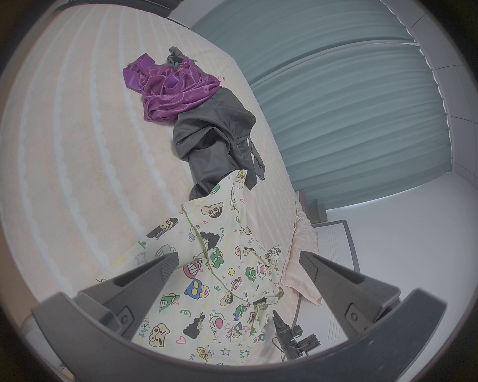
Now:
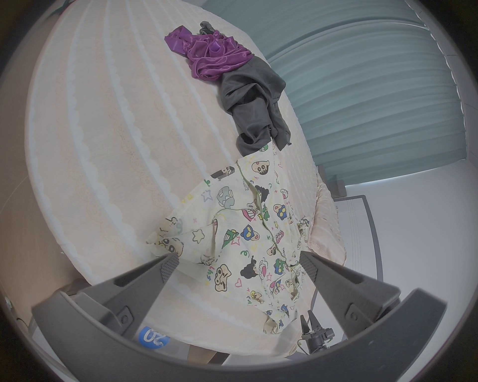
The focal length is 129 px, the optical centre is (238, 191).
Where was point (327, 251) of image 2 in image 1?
[303, 285]
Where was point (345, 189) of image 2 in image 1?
[325, 214]
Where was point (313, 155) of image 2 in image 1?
[292, 181]
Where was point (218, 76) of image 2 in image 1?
[174, 117]
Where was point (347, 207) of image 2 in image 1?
[328, 233]
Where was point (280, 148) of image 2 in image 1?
[249, 187]
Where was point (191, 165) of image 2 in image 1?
[131, 234]
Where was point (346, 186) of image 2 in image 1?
[327, 211]
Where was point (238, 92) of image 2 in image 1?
[191, 138]
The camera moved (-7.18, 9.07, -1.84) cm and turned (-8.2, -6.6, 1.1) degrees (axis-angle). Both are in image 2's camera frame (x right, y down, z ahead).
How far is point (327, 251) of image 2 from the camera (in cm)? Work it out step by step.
In image 1: (303, 285)
Lens distortion: too large to triangulate
Estimated depth ≈ 62.2 cm
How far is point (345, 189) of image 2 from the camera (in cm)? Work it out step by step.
In image 1: (325, 214)
Lens distortion: too large to triangulate
Estimated depth ≈ 126.9 cm
